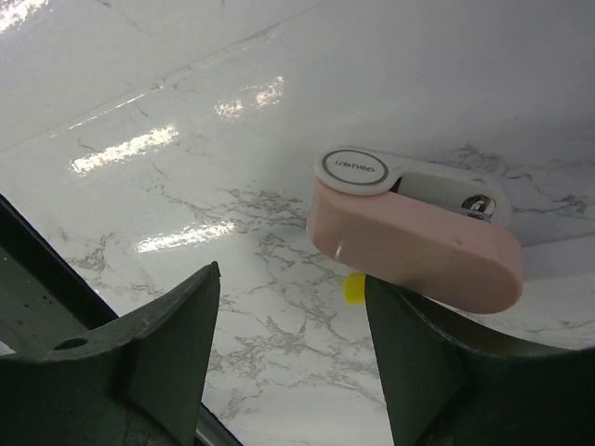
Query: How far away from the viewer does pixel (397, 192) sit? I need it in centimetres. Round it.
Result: ~12 cm
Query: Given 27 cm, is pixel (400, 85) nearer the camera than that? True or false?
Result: true
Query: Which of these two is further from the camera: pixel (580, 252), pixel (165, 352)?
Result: pixel (580, 252)
